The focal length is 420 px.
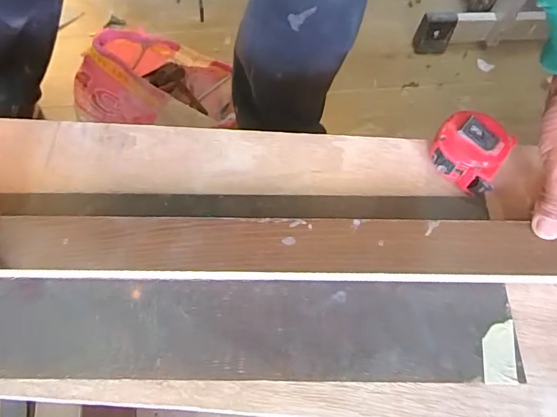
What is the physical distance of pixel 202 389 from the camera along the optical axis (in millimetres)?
323

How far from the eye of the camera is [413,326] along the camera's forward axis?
34.2 centimetres

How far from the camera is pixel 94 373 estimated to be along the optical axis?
323 mm

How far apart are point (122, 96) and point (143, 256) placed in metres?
0.49

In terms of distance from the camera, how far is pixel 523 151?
0.41 metres

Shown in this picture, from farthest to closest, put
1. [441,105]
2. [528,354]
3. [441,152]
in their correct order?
[441,105], [441,152], [528,354]

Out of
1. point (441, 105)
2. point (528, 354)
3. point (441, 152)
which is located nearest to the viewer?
point (528, 354)

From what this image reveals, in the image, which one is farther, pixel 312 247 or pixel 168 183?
pixel 168 183

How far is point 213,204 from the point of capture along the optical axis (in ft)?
1.27

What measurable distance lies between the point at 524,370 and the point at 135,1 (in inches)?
42.88

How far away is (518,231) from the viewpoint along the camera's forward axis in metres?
0.35

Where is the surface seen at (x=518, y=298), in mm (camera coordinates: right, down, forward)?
(199, 75, 351)

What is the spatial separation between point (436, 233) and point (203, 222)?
0.640 feet

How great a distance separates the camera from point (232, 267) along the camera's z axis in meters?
0.34

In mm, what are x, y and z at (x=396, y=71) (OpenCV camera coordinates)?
(272, -315, 974)

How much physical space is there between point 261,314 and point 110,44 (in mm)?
574

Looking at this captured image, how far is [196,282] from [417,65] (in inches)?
32.96

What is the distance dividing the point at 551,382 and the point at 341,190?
22.3 cm

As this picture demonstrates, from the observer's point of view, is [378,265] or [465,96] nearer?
[378,265]

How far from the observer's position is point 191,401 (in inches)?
12.57

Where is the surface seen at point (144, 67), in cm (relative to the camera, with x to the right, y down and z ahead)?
(-26.3, -27.7, 82.9)

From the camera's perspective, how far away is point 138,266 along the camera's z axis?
13.46 inches

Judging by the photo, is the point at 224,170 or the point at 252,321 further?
the point at 224,170
